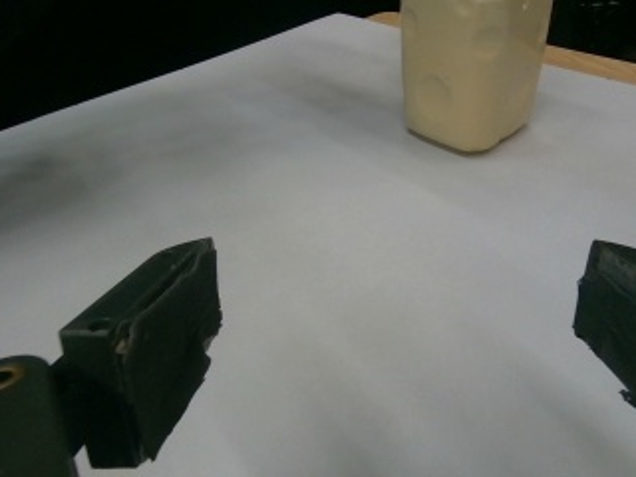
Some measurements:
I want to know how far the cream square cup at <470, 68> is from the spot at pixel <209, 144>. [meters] approximately 0.228 m
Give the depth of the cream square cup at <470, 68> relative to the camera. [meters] approximately 0.266 m
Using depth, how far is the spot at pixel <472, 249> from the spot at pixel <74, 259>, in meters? approximately 0.257 m
